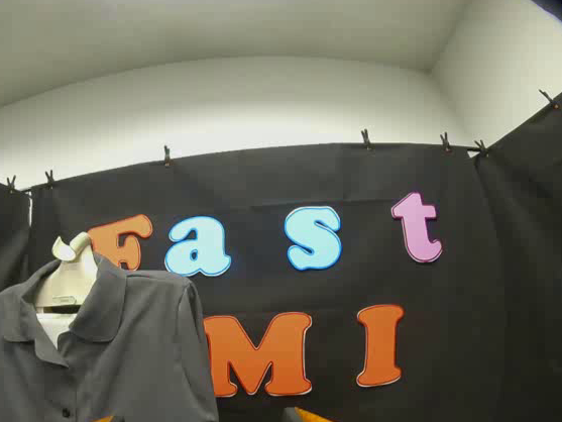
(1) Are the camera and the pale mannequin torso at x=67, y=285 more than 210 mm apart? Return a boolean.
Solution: true
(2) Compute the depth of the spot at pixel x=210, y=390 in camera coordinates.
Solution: The camera depth at the spot at pixel x=210, y=390 is 365 mm.
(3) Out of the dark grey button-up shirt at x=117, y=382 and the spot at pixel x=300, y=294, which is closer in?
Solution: Of the spot at pixel x=300, y=294 and the dark grey button-up shirt at x=117, y=382, the one nearer the lens is the dark grey button-up shirt at x=117, y=382.
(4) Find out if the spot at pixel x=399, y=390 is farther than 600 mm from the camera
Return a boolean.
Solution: true
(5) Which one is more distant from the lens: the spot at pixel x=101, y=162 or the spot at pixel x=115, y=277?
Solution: When the spot at pixel x=101, y=162 and the spot at pixel x=115, y=277 are compared by camera distance, the farther is the spot at pixel x=101, y=162.
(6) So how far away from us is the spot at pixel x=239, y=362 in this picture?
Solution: The depth of the spot at pixel x=239, y=362 is 989 mm.
